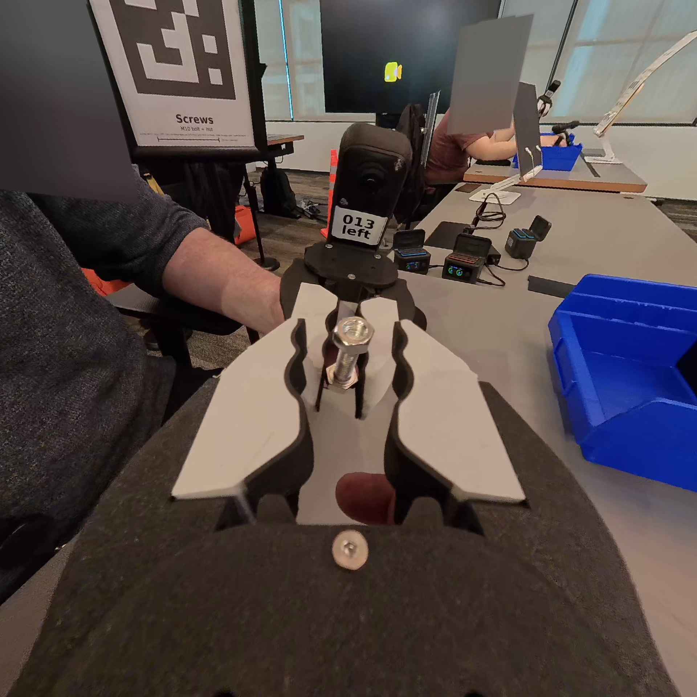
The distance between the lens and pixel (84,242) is 311 mm.
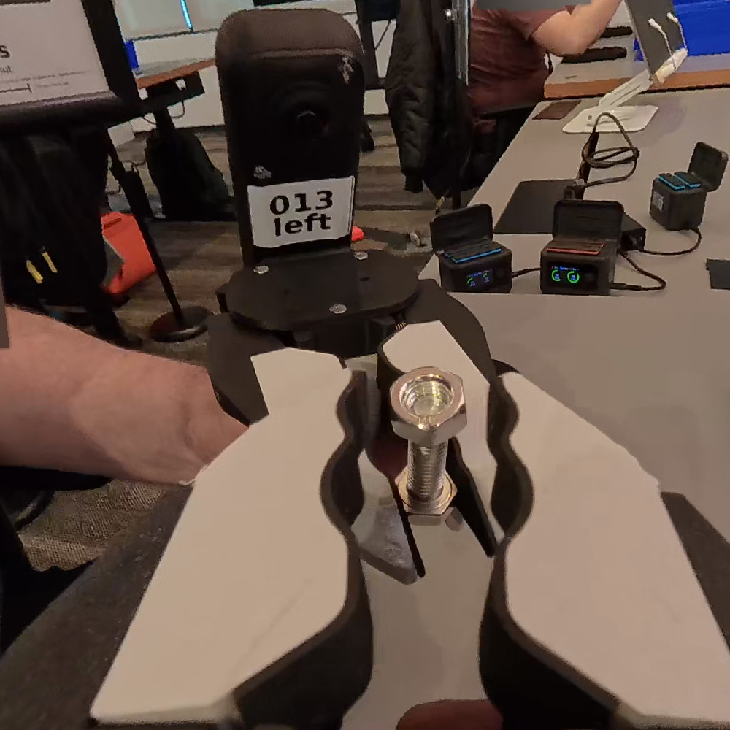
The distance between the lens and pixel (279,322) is 210 mm.
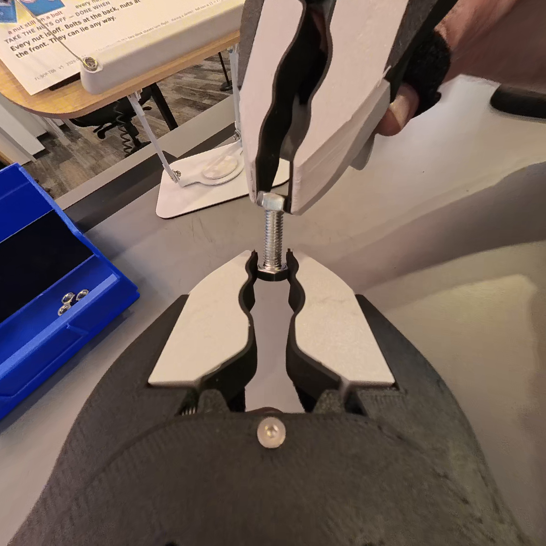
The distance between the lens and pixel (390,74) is 79 mm.
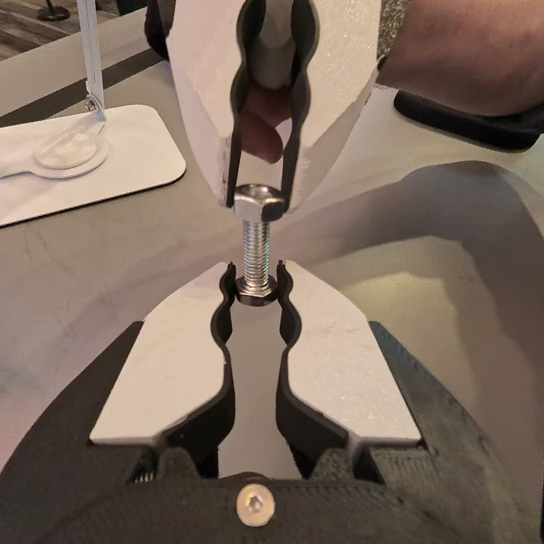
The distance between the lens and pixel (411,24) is 223 mm.
